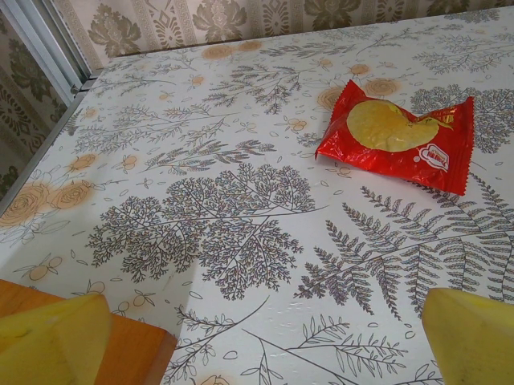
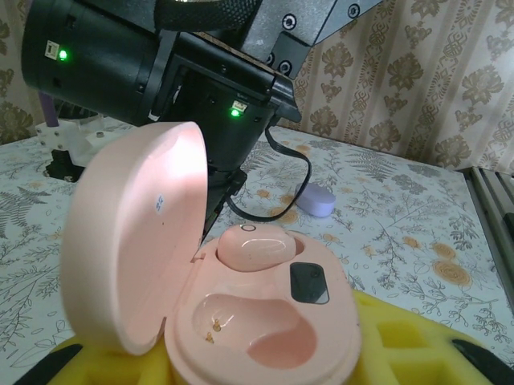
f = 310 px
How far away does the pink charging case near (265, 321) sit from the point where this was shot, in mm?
66 mm
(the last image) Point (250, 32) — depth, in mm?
144 mm
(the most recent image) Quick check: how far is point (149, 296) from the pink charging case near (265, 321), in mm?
25 mm
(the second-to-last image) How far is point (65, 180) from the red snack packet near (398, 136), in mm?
261 mm
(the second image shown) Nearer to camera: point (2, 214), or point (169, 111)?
point (169, 111)
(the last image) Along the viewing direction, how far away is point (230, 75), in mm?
165 mm
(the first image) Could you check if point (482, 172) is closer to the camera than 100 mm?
no
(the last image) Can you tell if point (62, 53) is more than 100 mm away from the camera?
yes
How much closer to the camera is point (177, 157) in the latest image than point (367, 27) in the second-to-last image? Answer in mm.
301 mm
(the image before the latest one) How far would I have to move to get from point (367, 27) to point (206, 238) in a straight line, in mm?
336 mm
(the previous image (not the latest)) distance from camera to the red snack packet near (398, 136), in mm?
203 mm
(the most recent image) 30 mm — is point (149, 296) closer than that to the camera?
no
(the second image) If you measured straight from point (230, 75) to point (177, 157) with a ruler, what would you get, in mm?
102 mm
